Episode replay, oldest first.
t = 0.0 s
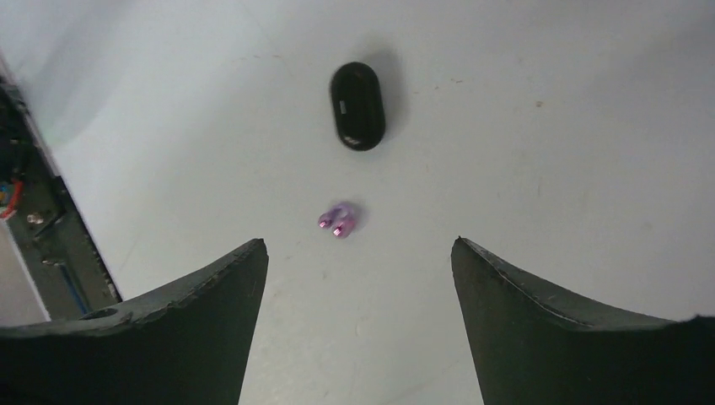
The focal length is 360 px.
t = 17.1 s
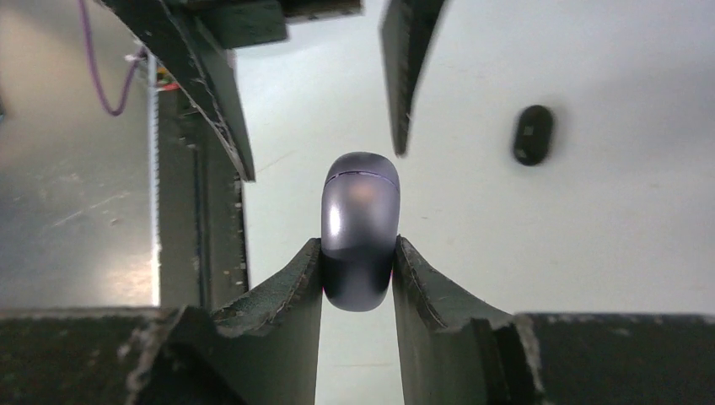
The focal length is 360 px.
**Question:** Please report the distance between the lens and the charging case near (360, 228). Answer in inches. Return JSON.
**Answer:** {"estimate_in": 4.8}

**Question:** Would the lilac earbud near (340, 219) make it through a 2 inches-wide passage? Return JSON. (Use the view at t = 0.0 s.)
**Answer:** {"estimate": true}

